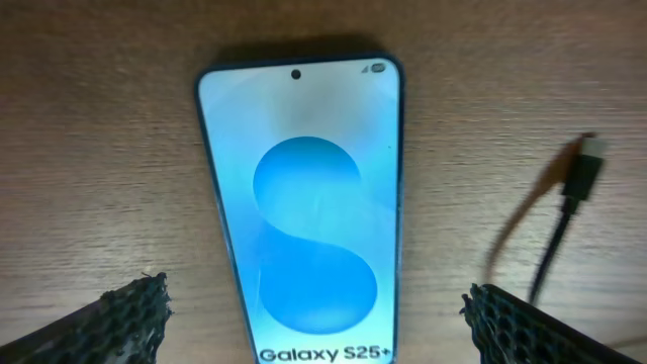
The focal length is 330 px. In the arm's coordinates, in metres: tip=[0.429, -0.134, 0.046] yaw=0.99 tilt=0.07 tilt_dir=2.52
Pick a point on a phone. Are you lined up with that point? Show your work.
Phone: pixel (301, 116)
Where the gripper would land: (321, 223)
Offset right in the picture ≈ -0.007 m
Offset up in the picture ≈ 0.044 m
Picture right, in the arm's axes = (cos(yaw), sin(yaw)) = (cos(0.99), sin(0.99)) = (0.549, 0.836)
Picture up, in the arm's axes = (-sin(yaw), cos(yaw)) = (-0.836, 0.549)
Move = offset right × picture right + offset up × picture up = -0.007 × (0.549, 0.836) + 0.044 × (-0.836, 0.549) = (-0.041, 0.018) m
Target = tip + move = (0.429, -0.134) + (-0.041, 0.018) = (0.388, -0.116) m
Length of the move = √((-0.041)² + 0.018²) = 0.045 m
Lined up (within 0.02 m)? 0.045 ≥ 0.02, so no
